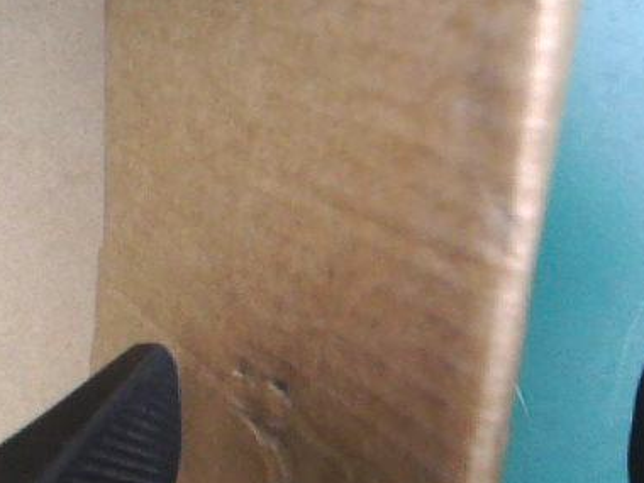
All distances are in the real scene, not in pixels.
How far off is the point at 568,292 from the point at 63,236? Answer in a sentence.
A straight line from the point at 63,236 to the point at 568,292 would be 12.2 cm long.
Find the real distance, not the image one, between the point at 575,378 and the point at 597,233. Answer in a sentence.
The vector from the point at 575,378 to the point at 597,233 has a length of 3.5 cm.
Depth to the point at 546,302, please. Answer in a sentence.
In camera coordinates, the point at 546,302 has a depth of 19.2 cm.
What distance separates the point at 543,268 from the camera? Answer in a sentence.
The point at 543,268 has a depth from the camera of 19.1 cm.
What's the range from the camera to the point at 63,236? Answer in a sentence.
Looking through the camera, the point at 63,236 is about 21.2 cm away.
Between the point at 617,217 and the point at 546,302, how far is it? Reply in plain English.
Straight-line distance, the point at 546,302 to the point at 617,217: 2.6 cm.
